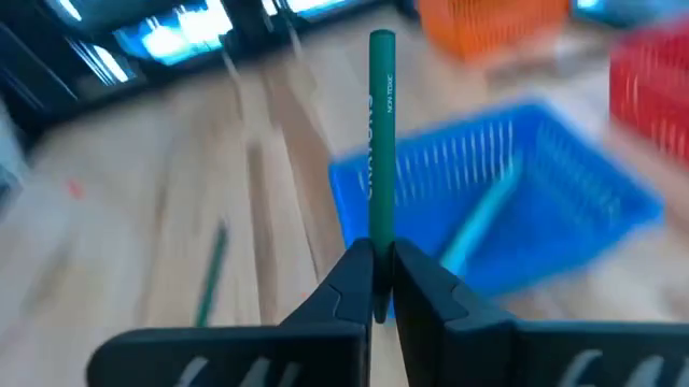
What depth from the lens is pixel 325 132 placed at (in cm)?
36.6

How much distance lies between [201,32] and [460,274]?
0.525 m

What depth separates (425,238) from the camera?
24.8cm

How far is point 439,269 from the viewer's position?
0.083 metres

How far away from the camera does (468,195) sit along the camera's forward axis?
0.263 metres

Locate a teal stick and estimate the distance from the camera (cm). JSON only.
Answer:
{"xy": [480, 228], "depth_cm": 22.9}

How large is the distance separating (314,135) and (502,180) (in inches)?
7.67

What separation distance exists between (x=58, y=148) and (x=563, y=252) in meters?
0.618

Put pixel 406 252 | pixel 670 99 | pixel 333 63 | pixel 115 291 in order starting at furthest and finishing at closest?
pixel 333 63
pixel 115 291
pixel 670 99
pixel 406 252

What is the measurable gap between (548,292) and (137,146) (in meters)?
0.472

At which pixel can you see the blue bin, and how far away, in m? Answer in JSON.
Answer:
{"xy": [506, 210], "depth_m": 0.245}

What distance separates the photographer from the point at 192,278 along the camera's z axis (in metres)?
0.277

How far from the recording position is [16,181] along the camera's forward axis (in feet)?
1.493

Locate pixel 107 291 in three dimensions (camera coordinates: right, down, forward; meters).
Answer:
(-0.204, 0.082, 0.289)

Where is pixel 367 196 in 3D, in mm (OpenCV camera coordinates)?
(13, 2, 259)

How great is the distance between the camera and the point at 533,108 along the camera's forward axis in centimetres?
23.4

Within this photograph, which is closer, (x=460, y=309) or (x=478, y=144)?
(x=460, y=309)

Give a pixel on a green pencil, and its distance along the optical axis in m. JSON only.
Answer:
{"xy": [379, 161], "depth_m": 0.093}

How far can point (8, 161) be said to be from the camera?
0.458 m

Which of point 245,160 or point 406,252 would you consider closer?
point 406,252
